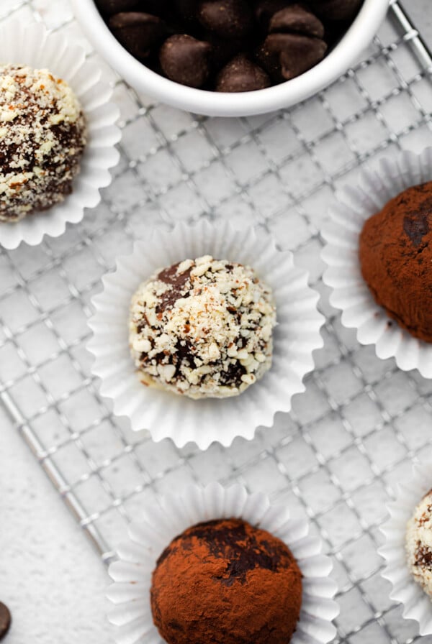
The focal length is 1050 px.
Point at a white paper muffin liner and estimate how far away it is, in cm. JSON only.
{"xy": [207, 410], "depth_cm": 21.2}
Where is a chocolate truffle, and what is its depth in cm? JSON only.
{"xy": [201, 328], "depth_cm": 19.4}
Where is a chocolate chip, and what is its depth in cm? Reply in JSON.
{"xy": [290, 54], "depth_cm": 18.6}
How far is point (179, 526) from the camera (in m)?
0.211
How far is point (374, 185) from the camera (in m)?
0.211
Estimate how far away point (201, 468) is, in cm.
21.8
